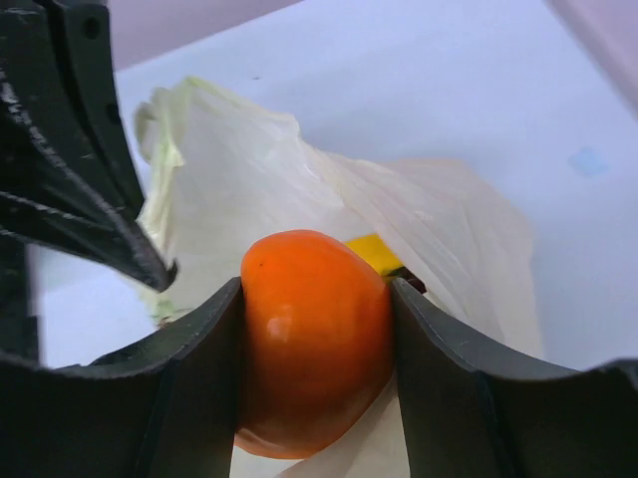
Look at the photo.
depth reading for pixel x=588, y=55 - 468mm.
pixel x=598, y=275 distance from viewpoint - 376mm.
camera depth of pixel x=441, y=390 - 80mm.
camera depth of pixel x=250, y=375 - 118mm.
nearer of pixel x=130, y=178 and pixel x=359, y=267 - Pixel x=359, y=267.
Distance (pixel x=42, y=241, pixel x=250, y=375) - 133mm.
